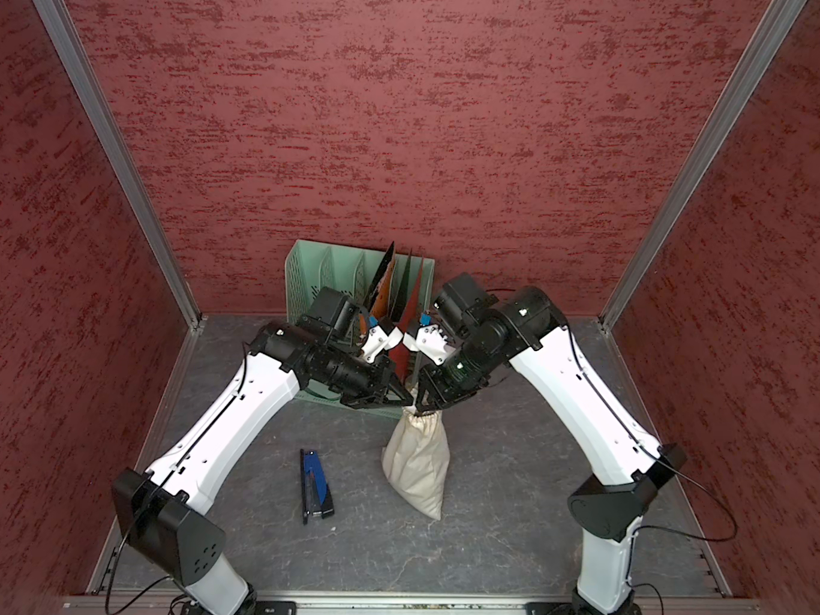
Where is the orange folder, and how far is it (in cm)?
(384, 288), 86.8 cm
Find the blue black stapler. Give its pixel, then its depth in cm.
(317, 500), 87.2 cm
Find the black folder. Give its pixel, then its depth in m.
(369, 296), 0.842 m
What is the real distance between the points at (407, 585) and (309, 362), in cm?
51.4
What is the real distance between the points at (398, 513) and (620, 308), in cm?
84.8
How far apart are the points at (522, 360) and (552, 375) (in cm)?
3.6
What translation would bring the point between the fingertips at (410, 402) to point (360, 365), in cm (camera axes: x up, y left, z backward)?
6.2, 7.8, 6.9
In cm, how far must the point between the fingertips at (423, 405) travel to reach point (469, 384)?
12.2
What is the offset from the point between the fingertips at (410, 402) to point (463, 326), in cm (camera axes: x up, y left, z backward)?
11.4, -6.3, 12.7
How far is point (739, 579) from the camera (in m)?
0.823
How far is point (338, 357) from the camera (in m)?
0.618
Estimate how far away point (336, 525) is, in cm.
86.9
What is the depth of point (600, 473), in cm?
49.3
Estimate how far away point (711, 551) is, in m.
0.889
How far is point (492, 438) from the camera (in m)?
0.999
